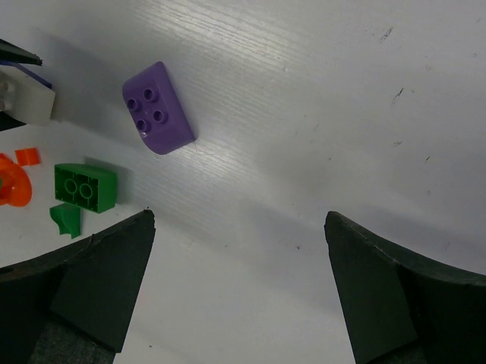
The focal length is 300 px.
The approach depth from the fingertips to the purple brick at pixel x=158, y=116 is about 8.9 centimeters.
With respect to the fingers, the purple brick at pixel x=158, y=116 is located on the left.
